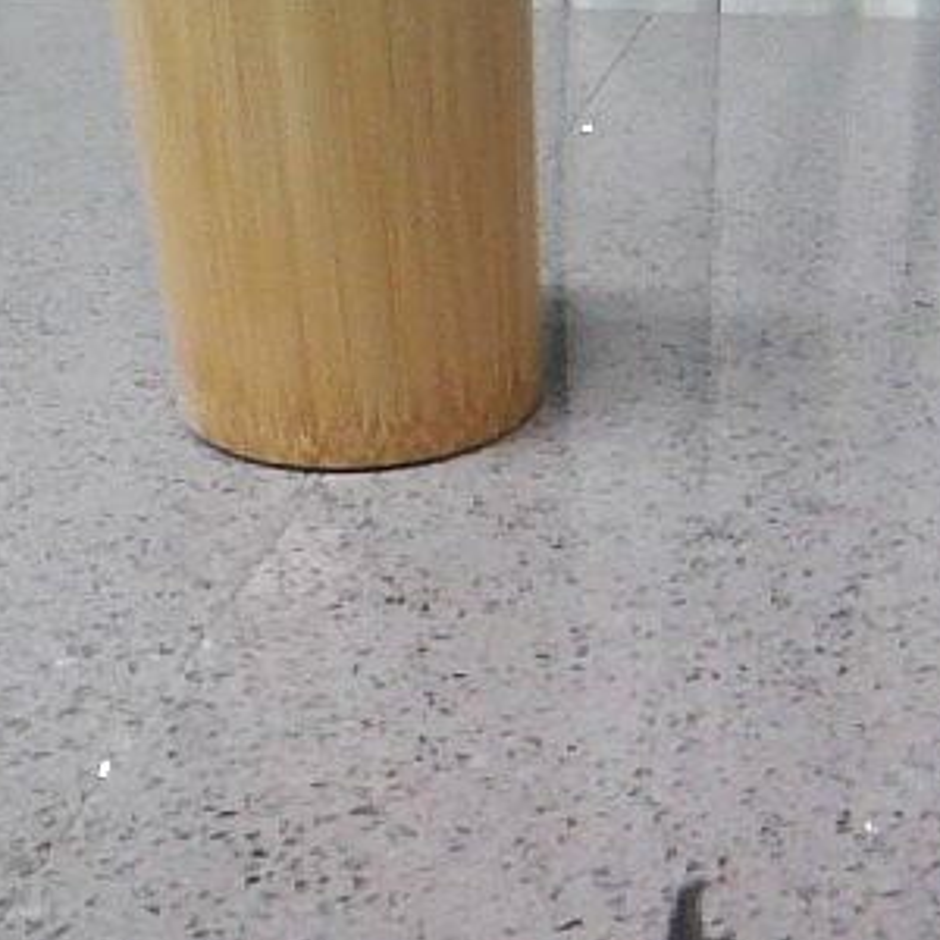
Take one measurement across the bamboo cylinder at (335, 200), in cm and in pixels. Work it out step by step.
Actual size ≈ 7.8 cm
Edge pixels: (147, 209), (541, 191)
Size in pixels = √((541 − 147)² + (209 − 191)²) = 394 px
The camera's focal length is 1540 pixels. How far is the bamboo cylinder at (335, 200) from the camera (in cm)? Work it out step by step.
Depth = focal length × actual size ÷ size in pixels = 1540 × 7.8 ÷ 394 = 30.5 cm
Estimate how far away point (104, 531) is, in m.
0.30
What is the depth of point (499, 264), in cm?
31.1
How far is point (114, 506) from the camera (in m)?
0.31
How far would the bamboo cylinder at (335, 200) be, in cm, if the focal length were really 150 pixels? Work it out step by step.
Depth = focal length × actual size ÷ size in pixels = 150 × 7.8 ÷ 394 = 3.0 cm
